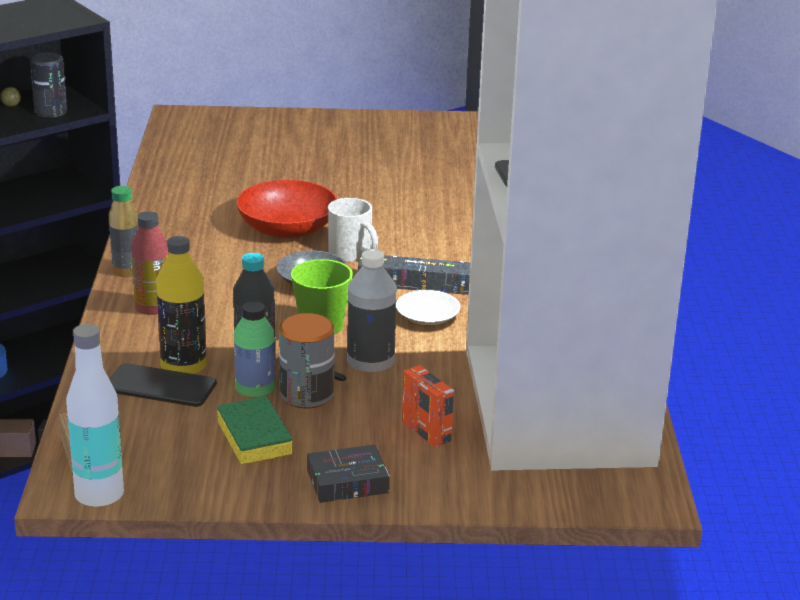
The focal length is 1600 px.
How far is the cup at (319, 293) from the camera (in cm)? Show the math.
Real span ~ 7.8 cm
Edges: (294, 289), (347, 299)
Span in the image = sqrt((347 - 294)**2 + (299 - 289)**2) = 54 px
Distance from the camera = focal length * real span / span in the image = 1600 * 7.8 / 54 = 231.1 cm
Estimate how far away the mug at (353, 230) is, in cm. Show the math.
Real span ~ 10.4 cm
Edges: (353, 198), (353, 260)
Span in the image = 260 - 198 = 62 px
Distance from the camera = focal length * real span / span in the image = 1600 * 10.4 / 62 = 268.4 cm
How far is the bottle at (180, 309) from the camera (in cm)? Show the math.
Real span ~ 19.4 cm
Edges: (177, 236), (184, 371)
Span in the image = sqrt((184 - 177)**2 + (371 - 236)**2) = 135 px
Distance from the camera = focal length * real span / span in the image = 1600 * 19.4 / 135 = 229.9 cm
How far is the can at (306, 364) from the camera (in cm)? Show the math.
Real span ~ 12.6 cm
Edges: (306, 313), (306, 407)
Span in the image = 407 - 313 = 94 px
Distance from the camera = focal length * real span / span in the image = 1600 * 12.6 / 94 = 214.5 cm
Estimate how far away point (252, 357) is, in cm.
214.8
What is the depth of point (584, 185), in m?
1.854
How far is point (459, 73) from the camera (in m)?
5.469
